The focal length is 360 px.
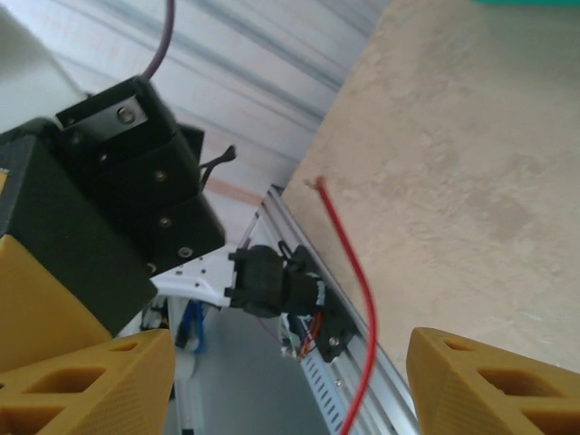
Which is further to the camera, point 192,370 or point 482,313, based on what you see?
point 192,370

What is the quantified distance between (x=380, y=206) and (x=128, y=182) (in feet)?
1.352

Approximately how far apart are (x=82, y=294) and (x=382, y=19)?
673 mm

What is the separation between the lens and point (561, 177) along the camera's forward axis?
312mm

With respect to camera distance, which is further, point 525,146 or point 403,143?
point 403,143

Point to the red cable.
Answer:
(352, 257)

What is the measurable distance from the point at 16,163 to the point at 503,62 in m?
0.460

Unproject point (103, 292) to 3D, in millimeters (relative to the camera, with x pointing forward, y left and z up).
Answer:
(93, 48, -20)

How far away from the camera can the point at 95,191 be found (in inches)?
4.73

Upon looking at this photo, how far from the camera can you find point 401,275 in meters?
0.428

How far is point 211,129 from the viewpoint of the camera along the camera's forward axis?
0.693 metres

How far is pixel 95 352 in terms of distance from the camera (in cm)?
7.6

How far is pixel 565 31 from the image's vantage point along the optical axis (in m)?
0.346

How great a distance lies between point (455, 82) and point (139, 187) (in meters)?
0.439

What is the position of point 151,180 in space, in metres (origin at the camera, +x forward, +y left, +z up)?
(0.124, 0.047, 0.012)

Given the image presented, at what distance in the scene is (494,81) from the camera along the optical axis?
0.395 metres

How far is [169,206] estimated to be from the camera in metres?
0.129

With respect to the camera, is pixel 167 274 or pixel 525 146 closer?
pixel 525 146
